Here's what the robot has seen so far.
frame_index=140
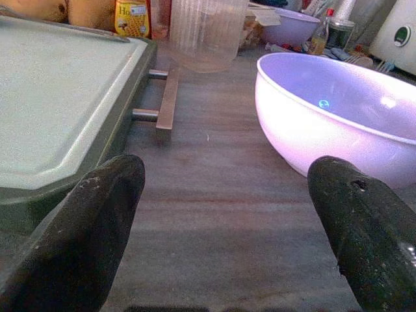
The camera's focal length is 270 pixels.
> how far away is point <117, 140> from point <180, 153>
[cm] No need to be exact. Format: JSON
{"answer_cm": 4}
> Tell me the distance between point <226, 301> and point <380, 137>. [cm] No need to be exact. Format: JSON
{"answer_cm": 10}
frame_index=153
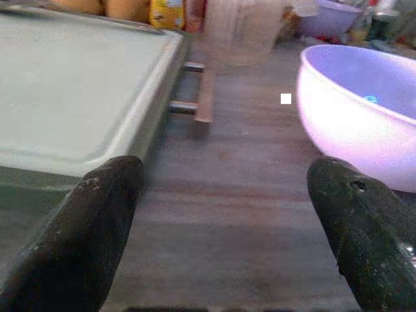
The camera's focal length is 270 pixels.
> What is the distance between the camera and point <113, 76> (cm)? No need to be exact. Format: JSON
{"answer_cm": 19}
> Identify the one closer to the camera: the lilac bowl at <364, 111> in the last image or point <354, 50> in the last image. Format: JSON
{"answer": "lilac bowl at <364, 111> in the last image"}
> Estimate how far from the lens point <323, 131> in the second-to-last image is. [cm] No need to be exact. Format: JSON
{"answer_cm": 13}
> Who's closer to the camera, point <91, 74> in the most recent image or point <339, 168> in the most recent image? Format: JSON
{"answer": "point <339, 168> in the most recent image"}
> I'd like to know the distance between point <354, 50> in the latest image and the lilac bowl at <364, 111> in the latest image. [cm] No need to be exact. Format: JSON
{"answer_cm": 12}
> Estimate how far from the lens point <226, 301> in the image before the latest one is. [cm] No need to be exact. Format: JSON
{"answer_cm": 11}
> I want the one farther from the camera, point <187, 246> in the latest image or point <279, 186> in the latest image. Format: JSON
{"answer": "point <279, 186> in the latest image"}
